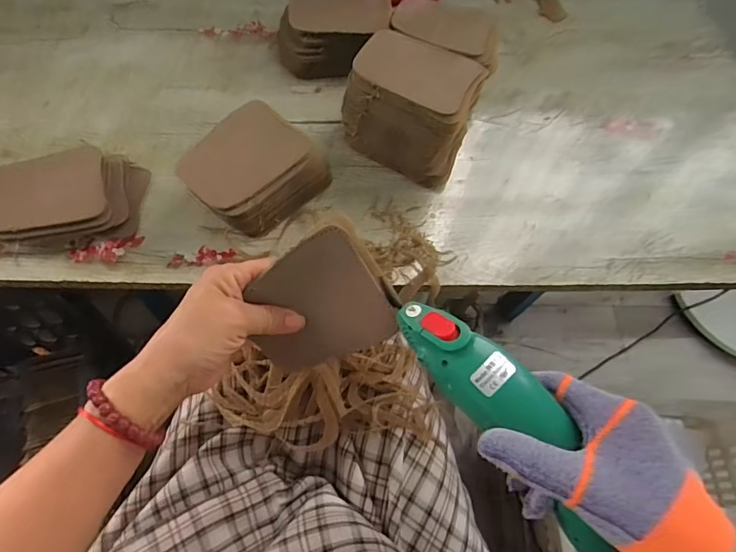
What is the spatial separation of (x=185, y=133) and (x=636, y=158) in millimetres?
539

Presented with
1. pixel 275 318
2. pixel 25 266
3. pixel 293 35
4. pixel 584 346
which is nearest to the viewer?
pixel 275 318

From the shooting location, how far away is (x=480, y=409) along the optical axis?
280 millimetres

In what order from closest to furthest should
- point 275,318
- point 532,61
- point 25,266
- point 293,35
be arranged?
point 275,318
point 25,266
point 293,35
point 532,61

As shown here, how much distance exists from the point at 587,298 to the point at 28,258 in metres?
1.069

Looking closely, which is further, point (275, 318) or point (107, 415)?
point (275, 318)

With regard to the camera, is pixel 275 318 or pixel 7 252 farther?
pixel 7 252

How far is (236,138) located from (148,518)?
339 millimetres

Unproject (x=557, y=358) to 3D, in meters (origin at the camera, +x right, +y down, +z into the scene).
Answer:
(0.395, 0.173, 1.041)

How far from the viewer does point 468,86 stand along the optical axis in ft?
1.572

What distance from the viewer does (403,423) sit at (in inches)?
16.93

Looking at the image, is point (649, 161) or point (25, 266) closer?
point (25, 266)

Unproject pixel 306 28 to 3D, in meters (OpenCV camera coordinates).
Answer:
(-0.076, -0.301, 0.574)

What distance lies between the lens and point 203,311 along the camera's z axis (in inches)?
11.97

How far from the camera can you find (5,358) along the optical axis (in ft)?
2.125

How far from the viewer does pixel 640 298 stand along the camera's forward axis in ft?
3.698

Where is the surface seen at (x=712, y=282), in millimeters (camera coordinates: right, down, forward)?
(357, 7, 532)

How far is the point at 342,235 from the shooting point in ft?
1.036

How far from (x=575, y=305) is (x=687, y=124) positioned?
1.755 ft

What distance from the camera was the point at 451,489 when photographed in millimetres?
438

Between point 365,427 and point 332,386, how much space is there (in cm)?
7.3

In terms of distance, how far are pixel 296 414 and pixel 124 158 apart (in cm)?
33.6

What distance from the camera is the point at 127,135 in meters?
0.533
